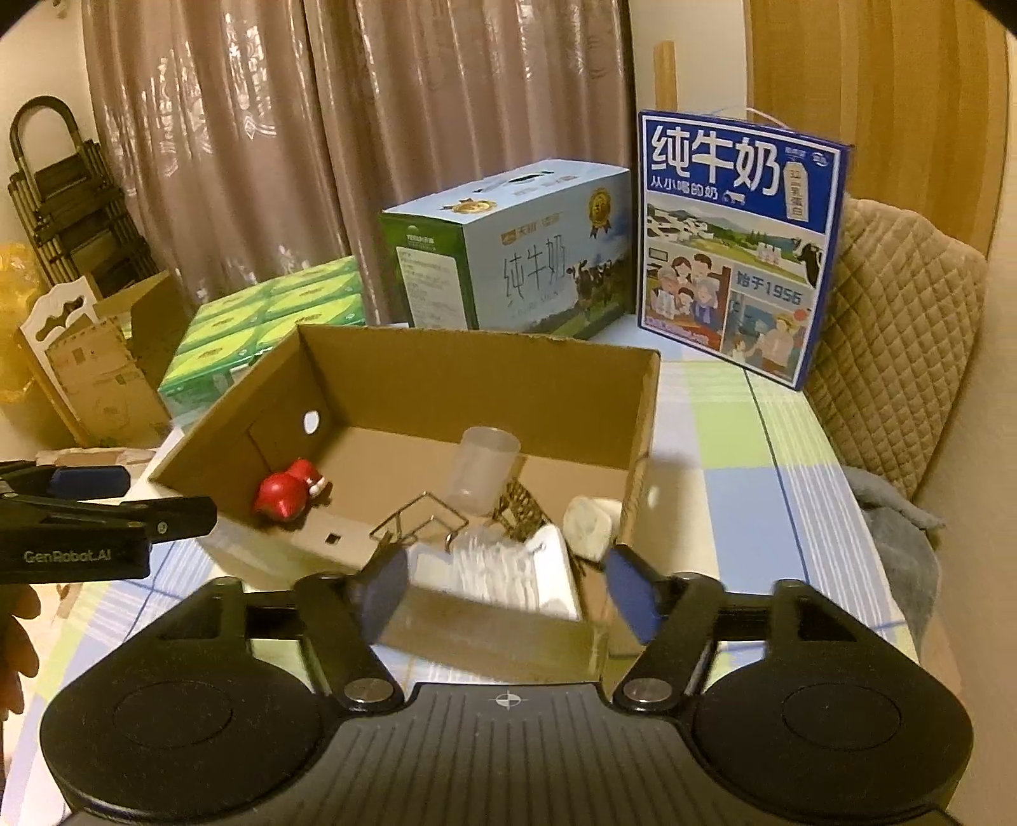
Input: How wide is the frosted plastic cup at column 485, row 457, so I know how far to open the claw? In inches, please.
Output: about 2.0 in
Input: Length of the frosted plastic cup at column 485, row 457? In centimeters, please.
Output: about 8.0 cm
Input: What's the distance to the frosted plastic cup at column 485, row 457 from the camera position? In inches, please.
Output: about 16.3 in
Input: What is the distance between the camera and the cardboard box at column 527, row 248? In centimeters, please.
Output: about 42.9 cm
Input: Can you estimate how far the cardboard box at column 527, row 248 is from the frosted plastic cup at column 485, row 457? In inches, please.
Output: about 8.0 in
